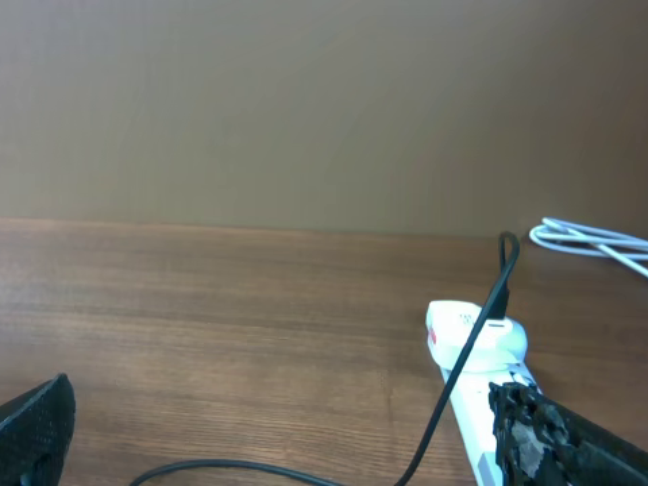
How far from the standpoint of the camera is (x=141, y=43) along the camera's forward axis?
0.54 m

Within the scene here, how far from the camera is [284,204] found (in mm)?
637

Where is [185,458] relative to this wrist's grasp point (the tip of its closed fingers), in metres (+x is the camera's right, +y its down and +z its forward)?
(-0.085, 0.112, 0.195)

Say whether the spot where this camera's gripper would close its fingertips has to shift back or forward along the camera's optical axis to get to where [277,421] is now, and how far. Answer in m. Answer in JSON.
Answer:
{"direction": "forward", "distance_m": 0.231}

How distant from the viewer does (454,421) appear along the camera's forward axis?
13.45 inches

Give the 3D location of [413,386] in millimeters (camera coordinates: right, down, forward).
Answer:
(74, 120, 372)

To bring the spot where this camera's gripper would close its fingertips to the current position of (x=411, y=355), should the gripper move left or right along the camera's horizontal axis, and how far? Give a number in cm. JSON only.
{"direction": "right", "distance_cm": 8.7}

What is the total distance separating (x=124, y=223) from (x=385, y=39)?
44.4 cm

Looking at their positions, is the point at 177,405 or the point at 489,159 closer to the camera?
the point at 177,405

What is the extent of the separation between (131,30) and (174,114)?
0.370 feet

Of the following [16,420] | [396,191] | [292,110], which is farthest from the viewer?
[396,191]

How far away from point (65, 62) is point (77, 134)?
0.09 metres

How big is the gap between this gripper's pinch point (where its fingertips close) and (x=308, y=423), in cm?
25.3

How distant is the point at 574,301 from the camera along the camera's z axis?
515 mm

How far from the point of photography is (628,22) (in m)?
0.54

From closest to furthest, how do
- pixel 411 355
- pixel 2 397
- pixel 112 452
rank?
pixel 112 452
pixel 2 397
pixel 411 355

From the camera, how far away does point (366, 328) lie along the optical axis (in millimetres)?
440

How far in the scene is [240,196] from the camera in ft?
2.07

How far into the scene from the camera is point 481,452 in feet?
0.97

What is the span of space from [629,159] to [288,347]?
1.744 ft

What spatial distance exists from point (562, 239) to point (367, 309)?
0.34 meters

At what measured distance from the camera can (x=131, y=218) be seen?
25.30 inches

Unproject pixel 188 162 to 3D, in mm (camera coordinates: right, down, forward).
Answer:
(-193, -114, 607)

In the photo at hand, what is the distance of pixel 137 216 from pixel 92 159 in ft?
0.34

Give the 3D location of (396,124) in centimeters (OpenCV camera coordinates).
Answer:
(9.4, -15.7, 59.1)

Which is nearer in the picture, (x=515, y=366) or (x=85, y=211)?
(x=515, y=366)

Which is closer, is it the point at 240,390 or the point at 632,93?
the point at 240,390
